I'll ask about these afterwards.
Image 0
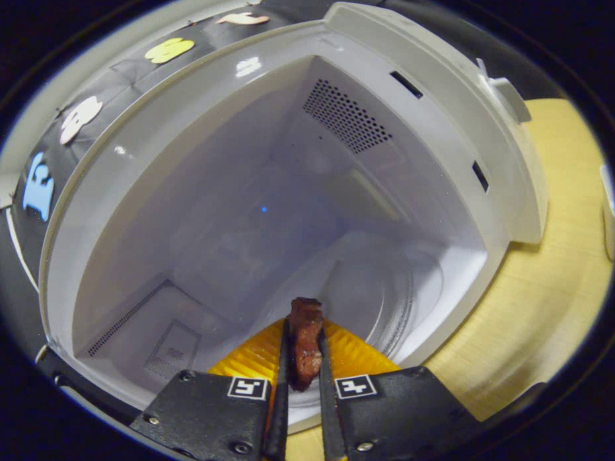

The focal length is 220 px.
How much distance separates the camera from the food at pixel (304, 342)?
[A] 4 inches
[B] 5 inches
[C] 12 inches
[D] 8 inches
A

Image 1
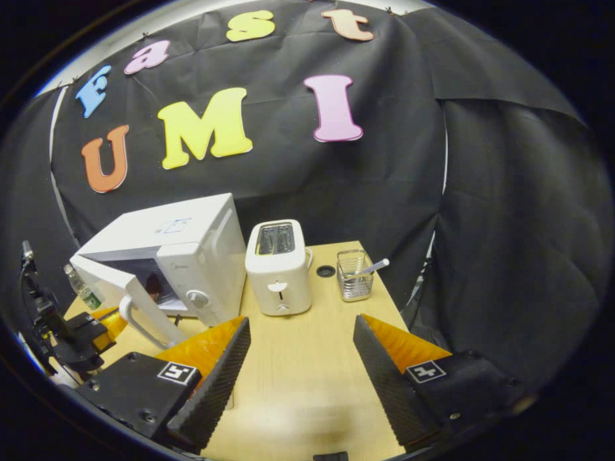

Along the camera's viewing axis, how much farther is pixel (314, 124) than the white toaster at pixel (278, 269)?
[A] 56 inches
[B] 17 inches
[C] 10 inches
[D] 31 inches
C

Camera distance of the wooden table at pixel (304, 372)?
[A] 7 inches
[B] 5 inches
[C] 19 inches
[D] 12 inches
D

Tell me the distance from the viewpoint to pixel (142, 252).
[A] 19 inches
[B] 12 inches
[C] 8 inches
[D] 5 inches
B

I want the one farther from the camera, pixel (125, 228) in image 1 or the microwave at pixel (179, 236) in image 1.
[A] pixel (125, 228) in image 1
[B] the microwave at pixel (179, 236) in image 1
A

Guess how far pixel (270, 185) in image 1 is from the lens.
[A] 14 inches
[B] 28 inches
B

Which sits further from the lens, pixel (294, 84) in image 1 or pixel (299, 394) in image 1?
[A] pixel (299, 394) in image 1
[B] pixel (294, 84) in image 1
B

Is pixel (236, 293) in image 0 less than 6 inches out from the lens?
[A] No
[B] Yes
A

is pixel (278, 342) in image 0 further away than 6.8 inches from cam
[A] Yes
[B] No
B

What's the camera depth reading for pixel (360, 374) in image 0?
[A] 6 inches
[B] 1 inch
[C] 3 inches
C

